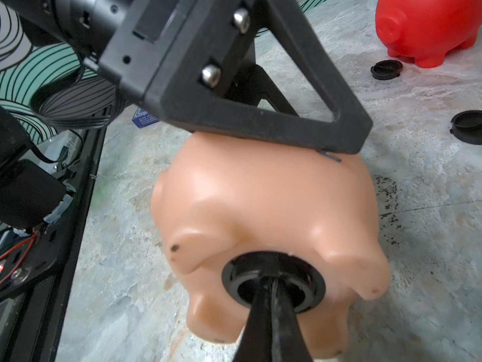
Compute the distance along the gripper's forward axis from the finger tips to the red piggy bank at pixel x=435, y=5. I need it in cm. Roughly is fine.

19 centimeters.

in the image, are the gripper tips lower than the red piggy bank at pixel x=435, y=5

Yes.

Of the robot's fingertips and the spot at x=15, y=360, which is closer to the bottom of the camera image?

The spot at x=15, y=360 is closer to the bottom edge than the robot's fingertips.

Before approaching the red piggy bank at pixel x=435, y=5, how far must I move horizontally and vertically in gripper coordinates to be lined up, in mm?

Go 156 millimeters to the right and 120 millimeters up.

